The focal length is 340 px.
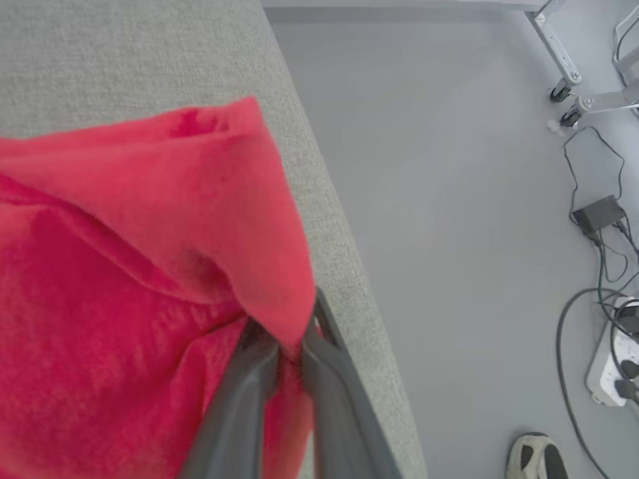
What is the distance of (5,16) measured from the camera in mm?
171

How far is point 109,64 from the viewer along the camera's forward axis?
0.179 m

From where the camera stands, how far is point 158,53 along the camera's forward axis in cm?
18.5

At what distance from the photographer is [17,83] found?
0.160m

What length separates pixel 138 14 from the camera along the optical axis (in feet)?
0.664

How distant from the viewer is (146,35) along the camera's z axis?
0.191m

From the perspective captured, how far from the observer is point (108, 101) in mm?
171

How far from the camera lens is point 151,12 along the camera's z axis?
0.672 ft

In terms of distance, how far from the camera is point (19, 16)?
17.5 cm
